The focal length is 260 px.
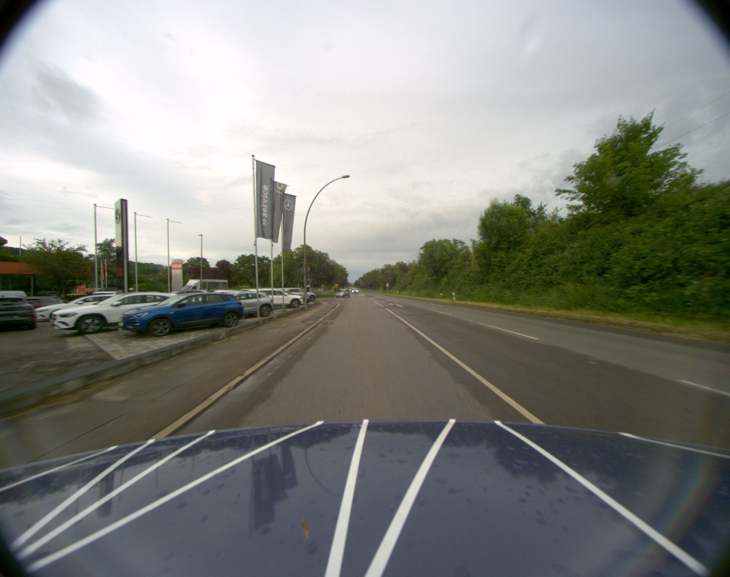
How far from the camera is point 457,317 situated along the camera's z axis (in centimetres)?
1268

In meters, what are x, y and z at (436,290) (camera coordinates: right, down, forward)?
(9.92, -0.08, 36.21)

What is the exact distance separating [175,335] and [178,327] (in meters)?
0.74

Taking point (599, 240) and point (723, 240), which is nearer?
point (723, 240)

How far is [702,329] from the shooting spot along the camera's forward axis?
7164mm

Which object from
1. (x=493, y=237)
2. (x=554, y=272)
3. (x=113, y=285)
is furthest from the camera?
(x=113, y=285)

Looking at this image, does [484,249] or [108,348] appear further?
[484,249]

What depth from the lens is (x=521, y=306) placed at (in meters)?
16.4

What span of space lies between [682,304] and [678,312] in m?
0.30

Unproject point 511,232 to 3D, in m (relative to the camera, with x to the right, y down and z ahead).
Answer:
(12.42, -4.99, 21.95)

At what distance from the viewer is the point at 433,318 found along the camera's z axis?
12.3m

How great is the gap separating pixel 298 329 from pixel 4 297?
31.8m

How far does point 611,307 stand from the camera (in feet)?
35.3

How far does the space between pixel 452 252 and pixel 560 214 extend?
16695 millimetres

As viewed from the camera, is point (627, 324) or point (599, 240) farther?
point (599, 240)

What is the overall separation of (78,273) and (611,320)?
43749 mm

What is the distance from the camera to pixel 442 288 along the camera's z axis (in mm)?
34998

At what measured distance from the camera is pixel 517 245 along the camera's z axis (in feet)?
72.8

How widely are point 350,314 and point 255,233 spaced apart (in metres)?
7.41

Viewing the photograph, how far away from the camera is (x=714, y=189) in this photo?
33.9 feet

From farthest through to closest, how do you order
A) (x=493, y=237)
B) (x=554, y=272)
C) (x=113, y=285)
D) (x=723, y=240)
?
(x=113, y=285) > (x=493, y=237) > (x=554, y=272) > (x=723, y=240)

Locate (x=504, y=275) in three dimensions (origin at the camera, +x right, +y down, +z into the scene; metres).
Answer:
(11.49, -1.35, 21.40)

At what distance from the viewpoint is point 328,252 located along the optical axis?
5002 cm
